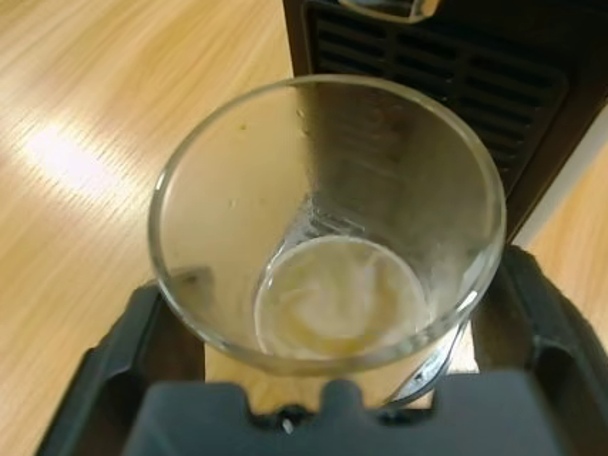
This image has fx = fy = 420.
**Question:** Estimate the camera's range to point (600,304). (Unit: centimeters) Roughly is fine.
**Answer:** 18 cm from the camera.

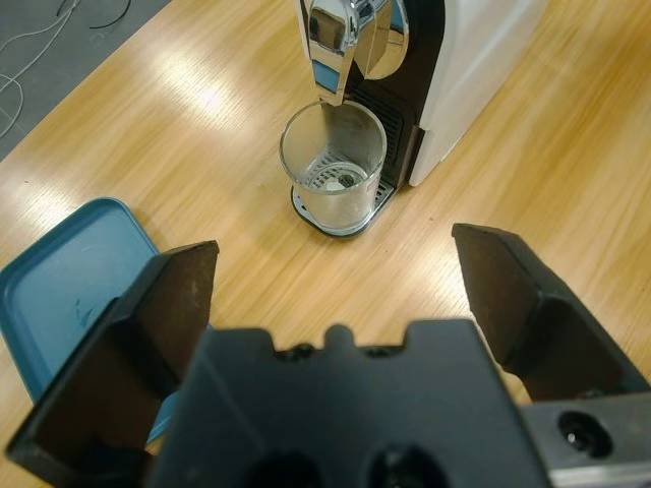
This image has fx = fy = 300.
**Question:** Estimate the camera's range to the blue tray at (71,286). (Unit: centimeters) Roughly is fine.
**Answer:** 31 cm from the camera.

